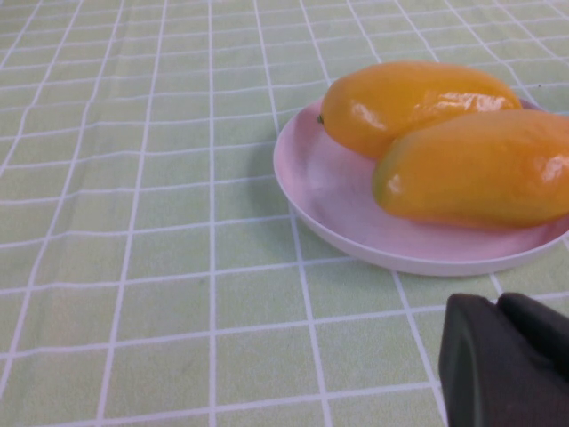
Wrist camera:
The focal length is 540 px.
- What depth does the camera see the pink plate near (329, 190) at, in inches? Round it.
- Looks like 13 in.
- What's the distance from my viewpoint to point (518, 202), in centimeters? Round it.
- It's roughly 26 cm from the lens.
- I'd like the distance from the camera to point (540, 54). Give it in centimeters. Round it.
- The depth is 46 cm.
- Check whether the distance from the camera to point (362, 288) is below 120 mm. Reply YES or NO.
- NO
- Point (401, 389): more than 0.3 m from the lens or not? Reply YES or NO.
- NO
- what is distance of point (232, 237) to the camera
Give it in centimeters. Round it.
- Maybe 31 cm.
